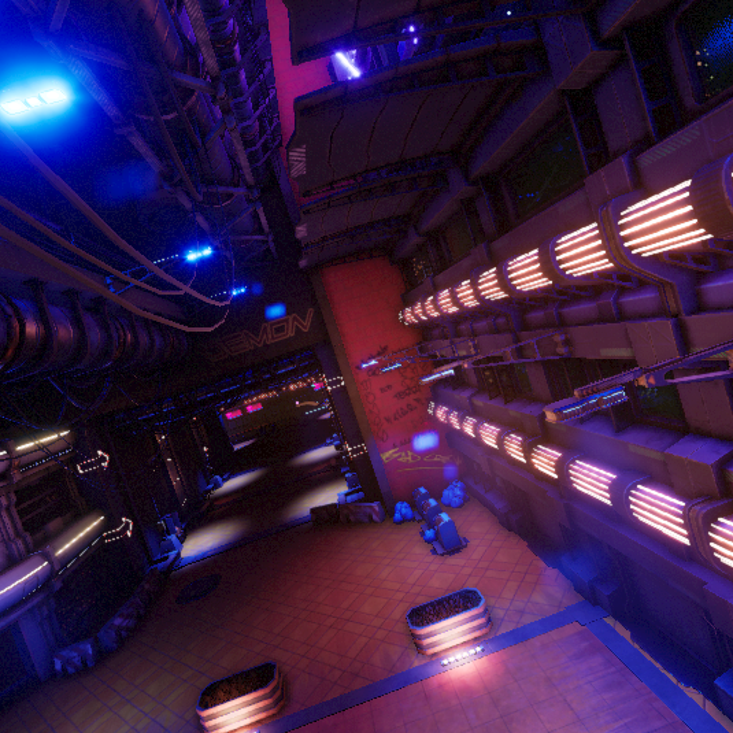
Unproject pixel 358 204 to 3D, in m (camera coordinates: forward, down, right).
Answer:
(13.25, -4.88, -0.29)

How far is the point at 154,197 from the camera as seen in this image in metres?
19.1

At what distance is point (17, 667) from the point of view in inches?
624

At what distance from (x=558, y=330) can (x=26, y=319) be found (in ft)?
36.6

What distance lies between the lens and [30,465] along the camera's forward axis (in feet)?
59.8

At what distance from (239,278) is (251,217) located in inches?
232

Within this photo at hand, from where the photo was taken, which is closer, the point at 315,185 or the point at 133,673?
the point at 315,185

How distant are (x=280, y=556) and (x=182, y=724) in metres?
8.85

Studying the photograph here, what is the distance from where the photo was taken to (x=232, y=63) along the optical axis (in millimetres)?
12581

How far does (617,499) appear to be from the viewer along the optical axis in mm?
8516

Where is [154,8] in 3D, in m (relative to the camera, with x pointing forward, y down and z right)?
(6.26, -5.26, -3.14)

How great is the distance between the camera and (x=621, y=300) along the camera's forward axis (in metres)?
8.06

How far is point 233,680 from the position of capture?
471 inches

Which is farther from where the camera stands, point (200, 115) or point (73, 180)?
point (73, 180)

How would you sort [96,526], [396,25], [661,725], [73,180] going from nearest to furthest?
[396,25], [661,725], [73,180], [96,526]

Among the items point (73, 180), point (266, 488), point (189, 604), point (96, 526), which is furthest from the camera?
point (266, 488)

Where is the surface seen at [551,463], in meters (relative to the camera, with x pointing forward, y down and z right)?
(10.88, 2.35, 4.42)

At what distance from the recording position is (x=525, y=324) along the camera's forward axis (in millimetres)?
11574

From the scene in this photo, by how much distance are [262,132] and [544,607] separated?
20321 mm

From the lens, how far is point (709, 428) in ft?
24.1

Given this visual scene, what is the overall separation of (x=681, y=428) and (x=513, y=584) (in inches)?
329

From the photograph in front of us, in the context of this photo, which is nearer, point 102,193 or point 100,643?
point 100,643

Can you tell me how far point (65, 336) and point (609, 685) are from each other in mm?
14664
